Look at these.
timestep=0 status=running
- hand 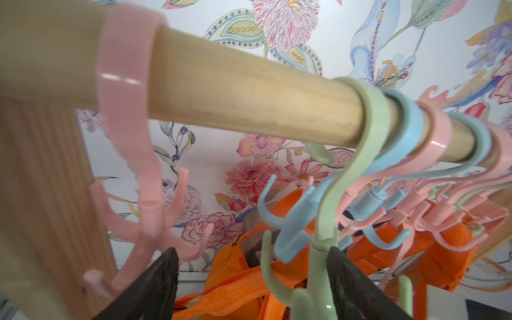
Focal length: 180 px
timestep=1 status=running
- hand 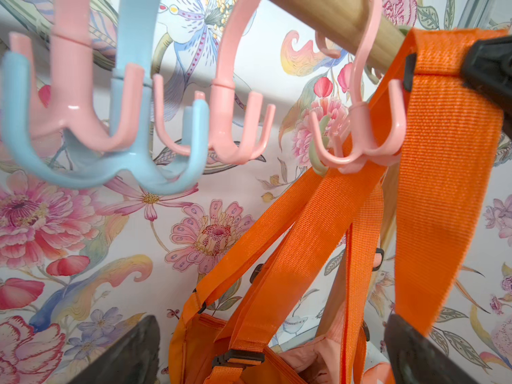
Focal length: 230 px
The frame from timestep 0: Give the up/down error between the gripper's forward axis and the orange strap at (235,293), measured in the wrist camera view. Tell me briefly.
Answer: A correction of 2.9 in down.
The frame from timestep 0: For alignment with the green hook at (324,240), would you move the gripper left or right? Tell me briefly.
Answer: The answer is right.
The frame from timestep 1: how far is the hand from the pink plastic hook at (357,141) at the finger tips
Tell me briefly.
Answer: Around 4.2 in, I'd say.
